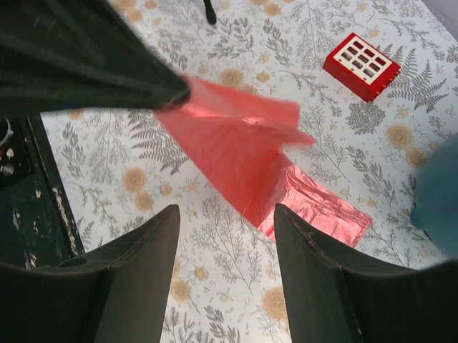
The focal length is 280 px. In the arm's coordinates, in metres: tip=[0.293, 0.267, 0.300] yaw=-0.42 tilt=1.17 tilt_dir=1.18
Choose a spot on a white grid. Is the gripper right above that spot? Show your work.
White grid: pixel (363, 61)
Where the gripper would land: (243, 242)
Offset right in the image ≈ 0.194 m
Offset up in the image ≈ 0.273 m
Image right, in the arm's axes = (cos(yaw), sin(yaw)) = (cos(-0.42), sin(-0.42)) = (0.913, -0.408)
Image up, in the arm's axes = (-sin(yaw), cos(yaw)) = (0.408, 0.913)
Move = offset right · image right + offset up · image up = 0.194 · (0.913, -0.408) + 0.273 · (0.408, 0.913) = (0.289, 0.170) m
Goal = tip + move = (0.293, 0.267) + (0.289, 0.170) = (0.582, 0.437) m
Distance to move = √(0.289² + 0.170²) = 0.335 m
Lined up (within 0.02 m)? 0.335 ≥ 0.02, so no
